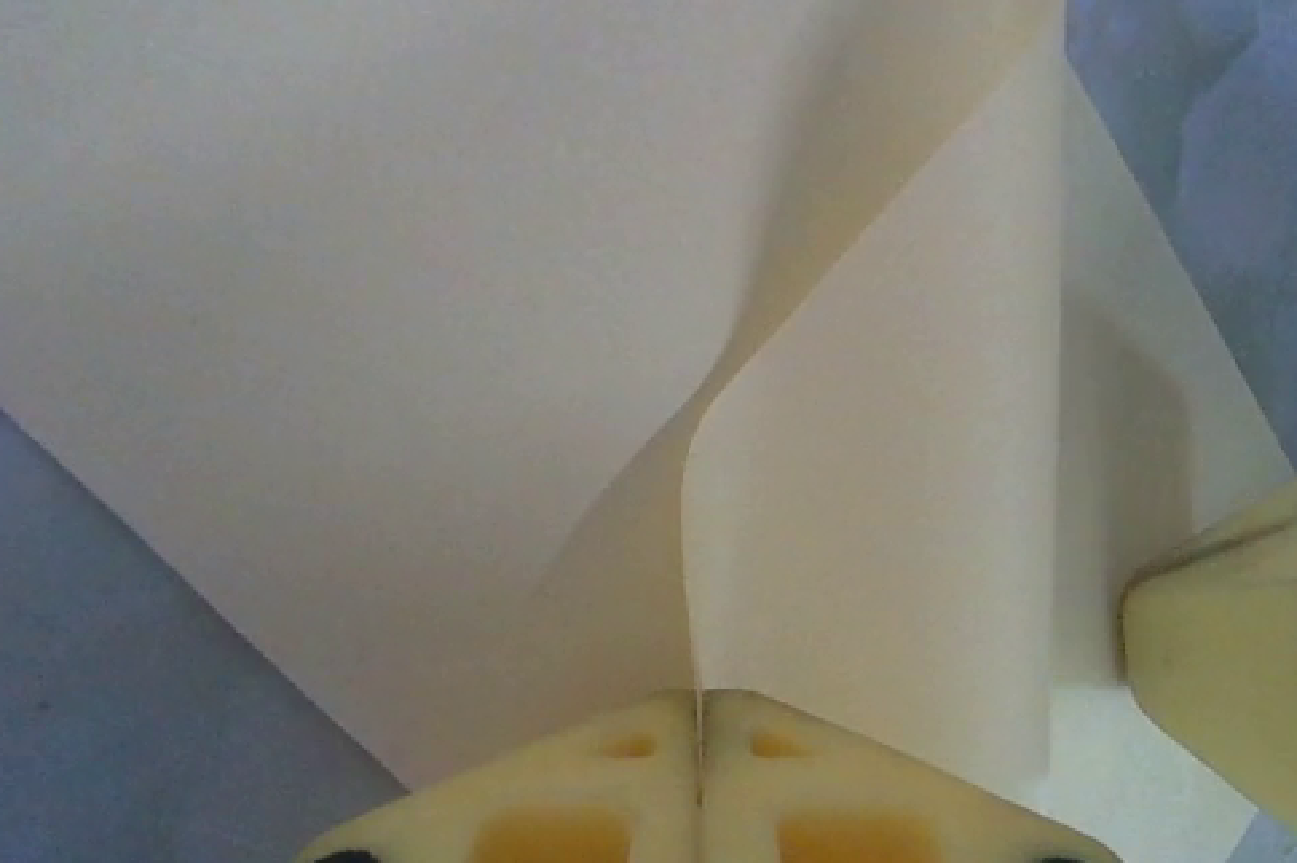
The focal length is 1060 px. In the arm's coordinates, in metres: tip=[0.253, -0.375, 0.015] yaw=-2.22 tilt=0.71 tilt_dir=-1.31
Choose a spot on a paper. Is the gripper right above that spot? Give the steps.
Paper: at (483, 164)
Where the gripper would land: (698, 680)
Offset right in the image: about -0.021 m
Offset up in the image: about 0.046 m
Image right, in the arm's axes = (cos(yaw), sin(yaw)) = (cos(-2.22), sin(-2.22)) = (-0.605, -0.797)
Image up, in the arm's axes = (-sin(yaw), cos(yaw)) = (0.797, -0.605)
Move = offset right * image right + offset up * image up = -0.021 * (-0.605, -0.797) + 0.046 * (0.797, -0.605) = (0.049, -0.011) m
New position = tip + move = (0.253, -0.375) + (0.049, -0.011) = (0.302, -0.386) m
Length of the move = sqrt(0.049^2 + (-0.011)^2) = 0.050 m
Lined up (within 0.02 m)? 0.050 >= 0.02, so no
